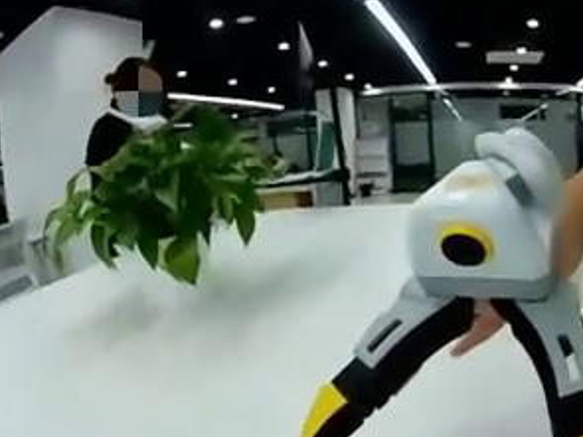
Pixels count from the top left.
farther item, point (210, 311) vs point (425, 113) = point (425, 113)
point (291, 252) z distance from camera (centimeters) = 104.5
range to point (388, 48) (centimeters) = 494.6
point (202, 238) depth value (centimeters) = 63.4
